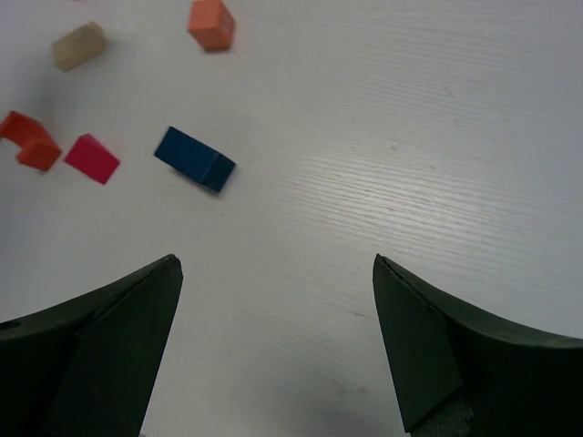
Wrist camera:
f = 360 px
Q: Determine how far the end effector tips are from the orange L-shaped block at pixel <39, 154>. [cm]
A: about 34.2 centimetres
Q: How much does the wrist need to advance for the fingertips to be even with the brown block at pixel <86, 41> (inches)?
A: about 12.0 inches
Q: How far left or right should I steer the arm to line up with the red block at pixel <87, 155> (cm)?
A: left by 19.1 centimetres
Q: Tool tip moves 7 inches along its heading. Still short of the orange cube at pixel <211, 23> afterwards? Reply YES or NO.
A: YES
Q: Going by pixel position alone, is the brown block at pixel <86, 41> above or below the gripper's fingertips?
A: above
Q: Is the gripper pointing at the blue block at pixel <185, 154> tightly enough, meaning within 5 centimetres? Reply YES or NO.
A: NO
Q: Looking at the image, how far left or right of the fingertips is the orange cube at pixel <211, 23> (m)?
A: left by 0.065 metres
